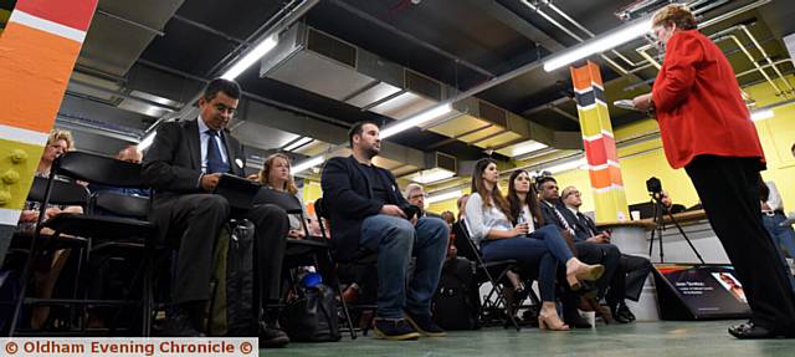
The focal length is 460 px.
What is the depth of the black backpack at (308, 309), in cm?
196.8
